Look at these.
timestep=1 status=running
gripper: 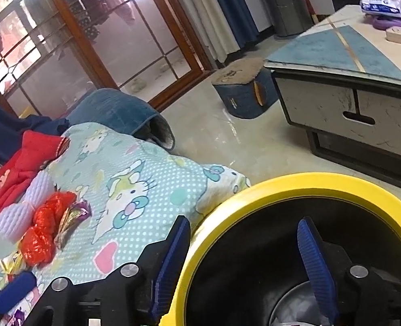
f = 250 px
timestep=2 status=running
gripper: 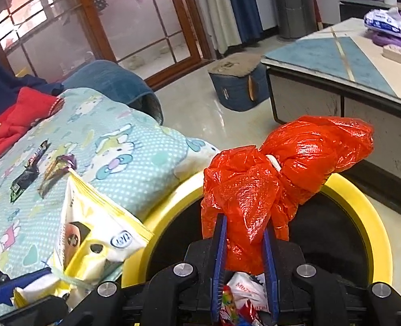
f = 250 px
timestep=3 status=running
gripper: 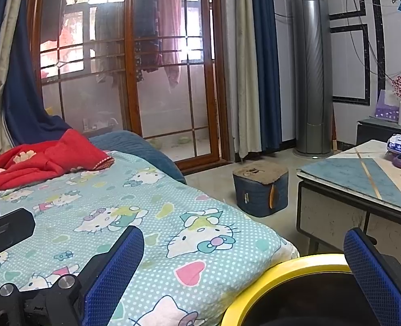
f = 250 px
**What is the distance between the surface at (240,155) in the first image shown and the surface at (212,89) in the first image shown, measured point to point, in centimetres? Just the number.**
91

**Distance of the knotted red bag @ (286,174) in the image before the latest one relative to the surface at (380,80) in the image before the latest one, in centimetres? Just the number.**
59

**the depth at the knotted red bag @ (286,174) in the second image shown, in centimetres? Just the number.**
12

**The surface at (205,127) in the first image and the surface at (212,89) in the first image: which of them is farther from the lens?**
surface at (212,89) in the first image

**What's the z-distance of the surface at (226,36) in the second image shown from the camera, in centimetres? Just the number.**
192

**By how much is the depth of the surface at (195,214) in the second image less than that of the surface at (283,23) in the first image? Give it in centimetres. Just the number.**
158

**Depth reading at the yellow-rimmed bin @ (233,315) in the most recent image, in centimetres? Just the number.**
25

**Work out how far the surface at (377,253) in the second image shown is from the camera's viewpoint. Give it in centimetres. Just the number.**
17

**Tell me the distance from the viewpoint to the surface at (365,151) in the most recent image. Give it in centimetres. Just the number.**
100

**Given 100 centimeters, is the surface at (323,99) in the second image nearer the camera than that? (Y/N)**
Y

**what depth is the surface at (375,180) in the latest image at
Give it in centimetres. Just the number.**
70

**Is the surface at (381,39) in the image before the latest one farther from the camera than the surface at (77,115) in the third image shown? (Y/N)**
N

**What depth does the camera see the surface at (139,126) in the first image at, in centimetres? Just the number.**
100

